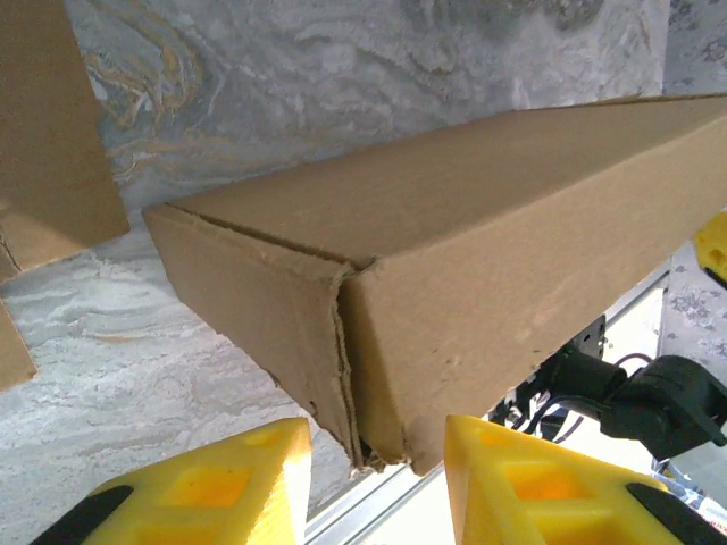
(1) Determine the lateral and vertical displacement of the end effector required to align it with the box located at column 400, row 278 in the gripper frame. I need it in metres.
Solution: right by 0.005 metres; up by 0.033 metres
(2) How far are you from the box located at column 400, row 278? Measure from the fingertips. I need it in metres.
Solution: around 0.035 metres
